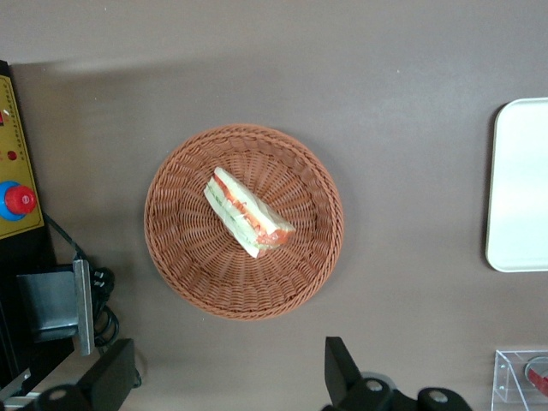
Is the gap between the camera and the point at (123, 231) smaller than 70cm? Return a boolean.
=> true
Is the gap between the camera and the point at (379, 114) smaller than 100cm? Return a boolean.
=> true
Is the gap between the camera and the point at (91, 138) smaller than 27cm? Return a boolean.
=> false
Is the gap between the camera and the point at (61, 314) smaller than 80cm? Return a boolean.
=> true
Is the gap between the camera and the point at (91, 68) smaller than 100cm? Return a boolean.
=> true
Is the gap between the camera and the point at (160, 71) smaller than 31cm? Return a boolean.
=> false
